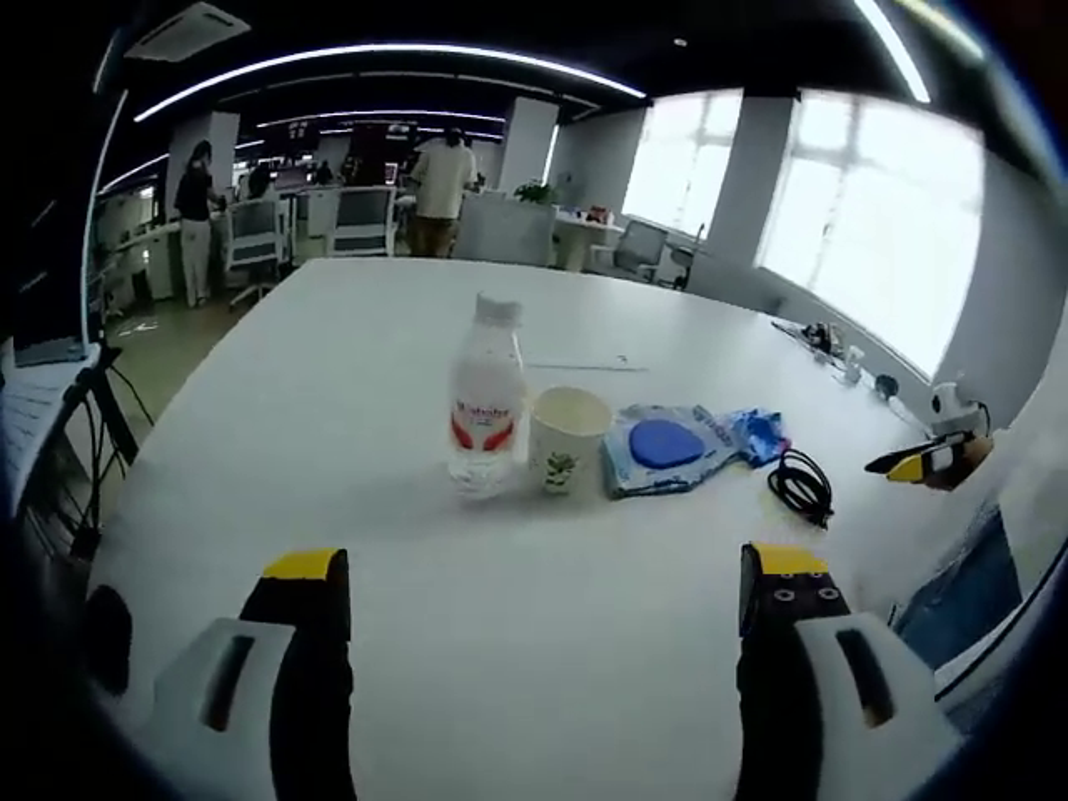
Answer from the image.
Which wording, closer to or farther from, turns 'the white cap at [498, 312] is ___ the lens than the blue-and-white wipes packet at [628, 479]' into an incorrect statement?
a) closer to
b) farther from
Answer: b)
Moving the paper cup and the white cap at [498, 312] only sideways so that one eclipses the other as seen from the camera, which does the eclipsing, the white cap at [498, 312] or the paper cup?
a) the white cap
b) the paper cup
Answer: a)
